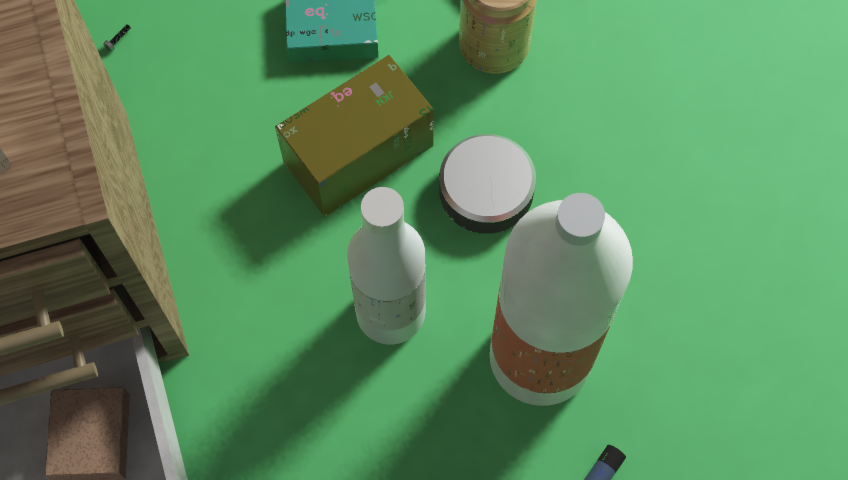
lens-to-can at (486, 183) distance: 113.2 cm
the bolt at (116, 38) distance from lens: 121.7 cm
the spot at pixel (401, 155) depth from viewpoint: 115.4 cm
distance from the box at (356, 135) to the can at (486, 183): 12.1 cm
